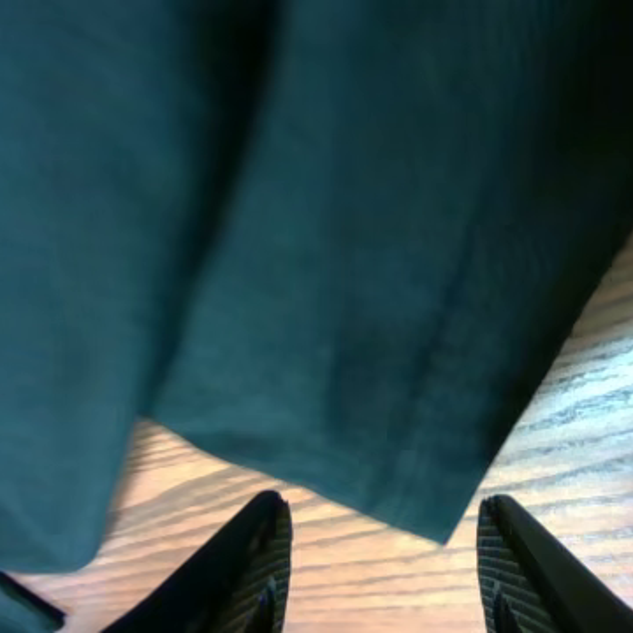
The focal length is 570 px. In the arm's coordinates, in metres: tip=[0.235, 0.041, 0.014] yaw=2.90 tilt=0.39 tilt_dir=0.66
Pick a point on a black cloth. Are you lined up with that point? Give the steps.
Black cloth: pixel (248, 218)
Spot straight below the gripper: (410, 417)
Error right in the picture ≈ -0.029 m
Error up in the picture ≈ 0.038 m
Picture right, in the arm's axes = (cos(yaw), sin(yaw)) = (cos(2.90), sin(2.90)) = (-0.971, 0.239)
Picture up, in the arm's axes = (-sin(yaw), cos(yaw)) = (-0.239, -0.971)
Move = error right × picture right + error up × picture up = -0.029 × (-0.971, 0.239) + 0.038 × (-0.239, -0.971) = (0.019, -0.044) m
Goal = tip + move = (0.235, 0.041) + (0.019, -0.044) = (0.254, -0.003) m
Length of the move = √(0.019² + (-0.044)²) = 0.048 m
Lined up (within 0.02 m)? 0.048 ≥ 0.02, so no
